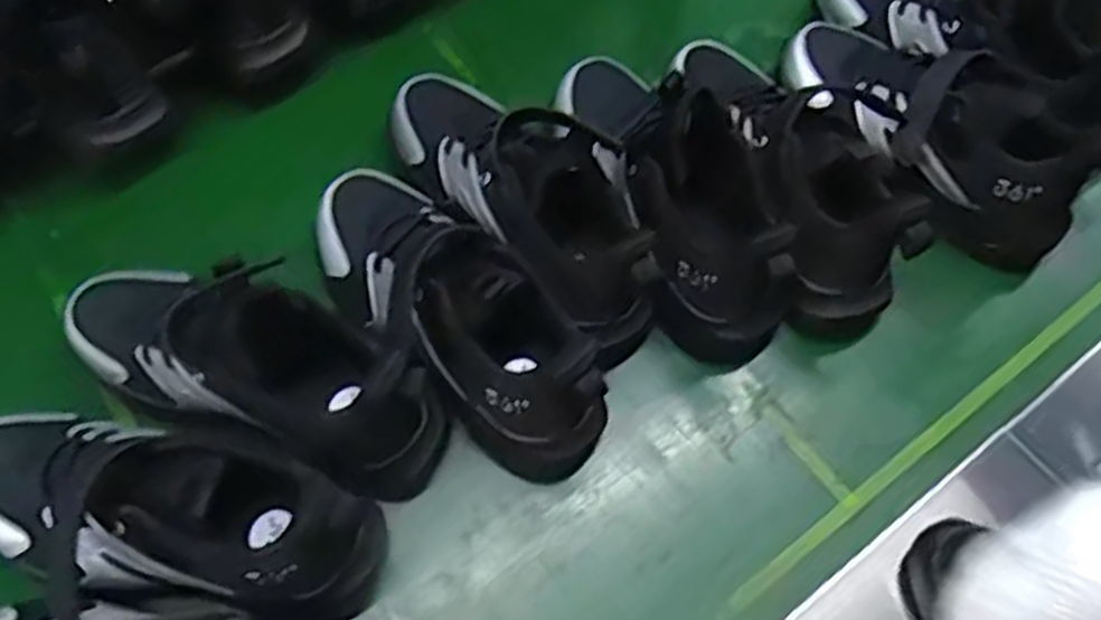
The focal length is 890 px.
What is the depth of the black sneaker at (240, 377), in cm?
50.9
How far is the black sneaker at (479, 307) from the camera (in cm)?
55.0
